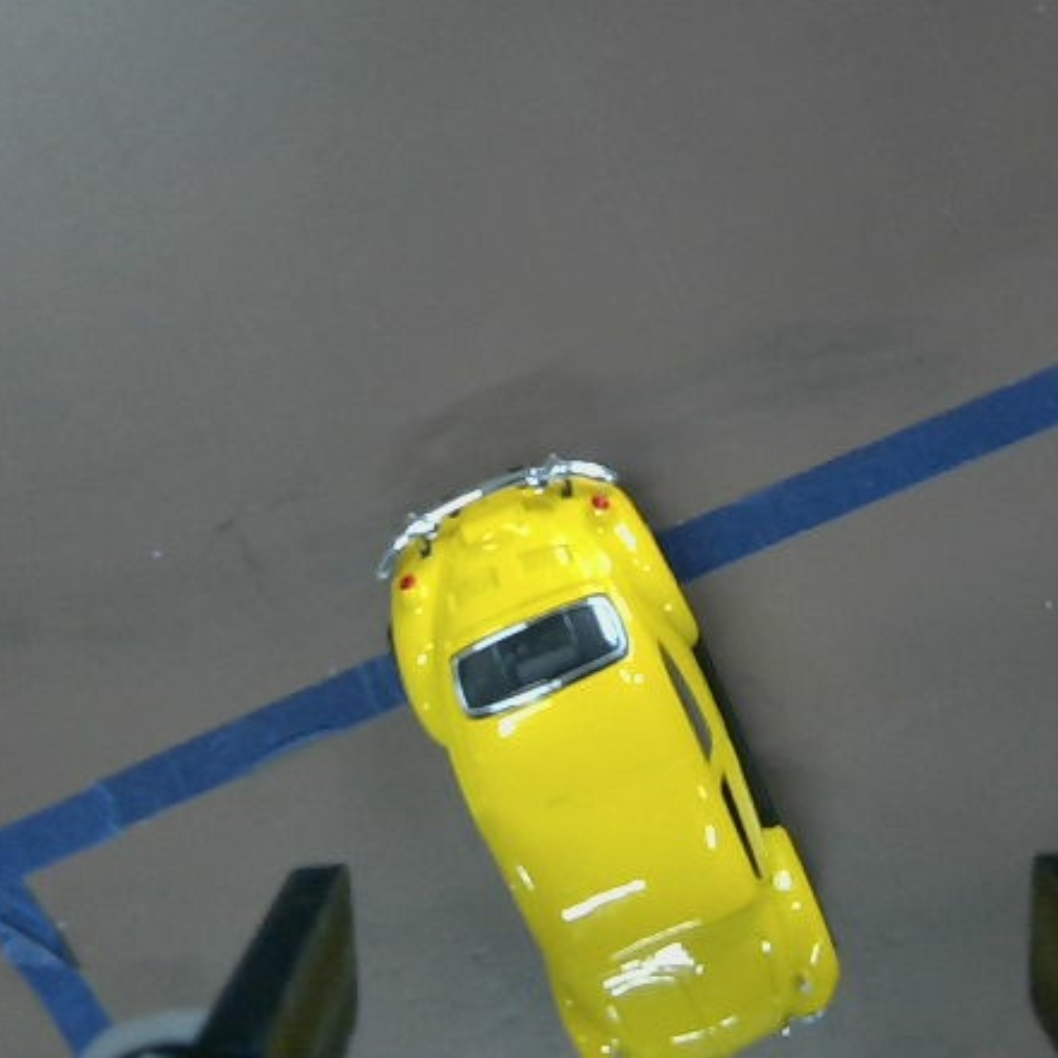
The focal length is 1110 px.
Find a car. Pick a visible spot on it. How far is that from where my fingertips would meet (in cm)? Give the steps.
Where the fingertips would meet: at (687, 891), depth: about 16.0 cm
Car: at (557, 672), depth: about 16.6 cm
Forward = object depth - fingertip depth = 16.6 - 16.0 = 0.6 cm
Right of the fingertips: about -1.9 cm
Down from the fingertips: about -3.0 cm
Distance = sqrt(forward^2 + right^2 + down^2) = sqrt(0.6^2 + (-1.9)^2 + (-3.0)^2) = 3.6 cm
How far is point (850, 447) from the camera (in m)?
0.191
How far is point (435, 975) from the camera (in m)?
0.207
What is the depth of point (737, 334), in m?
0.186
